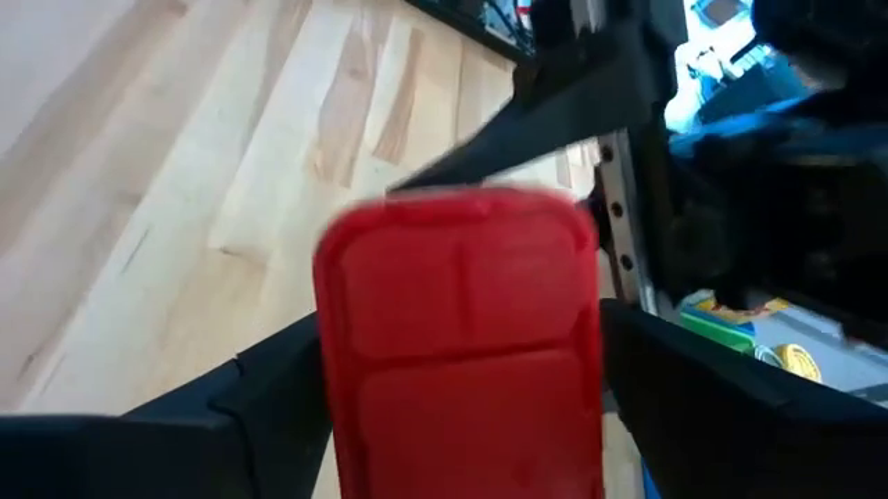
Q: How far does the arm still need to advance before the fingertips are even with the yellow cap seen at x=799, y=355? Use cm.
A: The remaining forward travel before the fingers are even with the yellow cap seen at x=799, y=355 is 24.6 centimeters.
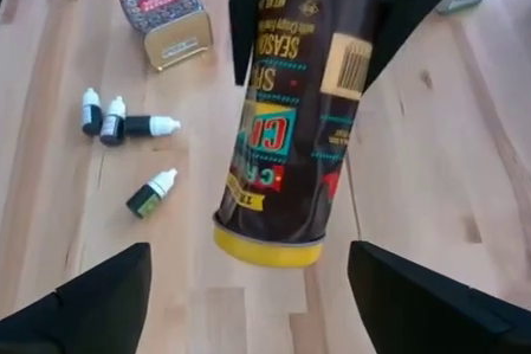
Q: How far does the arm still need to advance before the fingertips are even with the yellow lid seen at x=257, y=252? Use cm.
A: The remaining forward travel before the fingers are even with the yellow lid seen at x=257, y=252 is 3.9 centimeters.
